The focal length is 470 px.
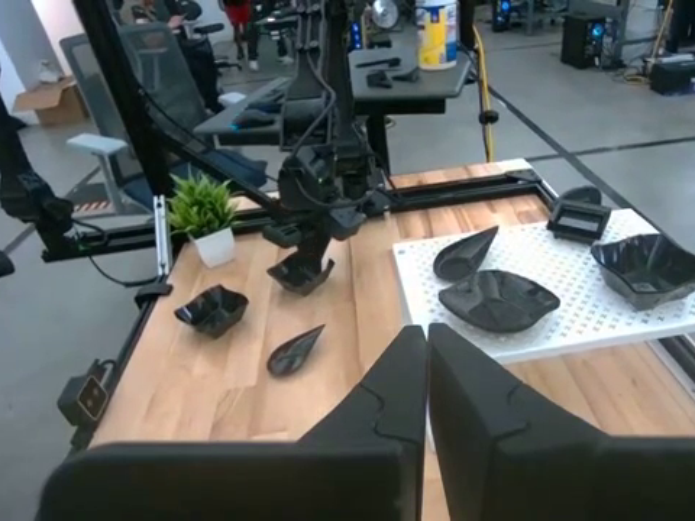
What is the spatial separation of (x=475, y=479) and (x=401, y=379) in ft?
0.06

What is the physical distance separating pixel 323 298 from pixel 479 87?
3.466 ft

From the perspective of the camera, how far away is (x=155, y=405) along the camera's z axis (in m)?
0.61

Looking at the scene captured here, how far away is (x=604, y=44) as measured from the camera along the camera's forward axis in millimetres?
4499

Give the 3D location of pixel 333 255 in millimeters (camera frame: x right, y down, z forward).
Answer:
(-23, -9, 843)

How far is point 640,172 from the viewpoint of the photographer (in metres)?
2.65

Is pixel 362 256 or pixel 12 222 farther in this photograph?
pixel 12 222

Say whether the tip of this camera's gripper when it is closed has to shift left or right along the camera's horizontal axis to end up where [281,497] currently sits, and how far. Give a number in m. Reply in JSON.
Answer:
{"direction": "left", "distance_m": 0.024}

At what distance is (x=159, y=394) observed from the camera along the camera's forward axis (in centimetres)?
62.5

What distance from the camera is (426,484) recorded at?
467 mm

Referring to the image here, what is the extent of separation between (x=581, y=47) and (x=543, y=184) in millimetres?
4611

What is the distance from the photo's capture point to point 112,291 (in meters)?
2.36

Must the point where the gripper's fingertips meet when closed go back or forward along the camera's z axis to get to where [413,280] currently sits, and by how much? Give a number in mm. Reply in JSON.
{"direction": "forward", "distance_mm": 417}

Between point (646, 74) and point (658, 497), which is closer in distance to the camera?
point (658, 497)

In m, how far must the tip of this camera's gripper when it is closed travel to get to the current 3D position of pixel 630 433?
0.49

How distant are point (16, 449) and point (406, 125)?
313.1cm

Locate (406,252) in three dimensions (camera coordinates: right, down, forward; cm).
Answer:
(7.3, -1.0, 57.5)

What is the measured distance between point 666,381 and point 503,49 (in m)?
5.87

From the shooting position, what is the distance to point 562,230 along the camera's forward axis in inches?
21.53

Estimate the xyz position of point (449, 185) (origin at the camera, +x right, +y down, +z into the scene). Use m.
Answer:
(0.217, -0.158, 0.985)

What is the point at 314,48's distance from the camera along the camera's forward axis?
0.68 meters

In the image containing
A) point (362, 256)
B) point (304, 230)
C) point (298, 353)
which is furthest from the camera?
point (362, 256)

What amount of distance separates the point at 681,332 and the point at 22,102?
19.326 feet

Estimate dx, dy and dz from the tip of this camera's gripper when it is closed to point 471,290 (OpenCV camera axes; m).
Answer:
(0.103, 0.010, 0.346)

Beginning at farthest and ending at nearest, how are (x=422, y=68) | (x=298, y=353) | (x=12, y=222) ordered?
(x=12, y=222) > (x=422, y=68) > (x=298, y=353)

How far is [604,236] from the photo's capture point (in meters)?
0.54

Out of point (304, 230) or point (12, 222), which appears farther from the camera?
point (12, 222)
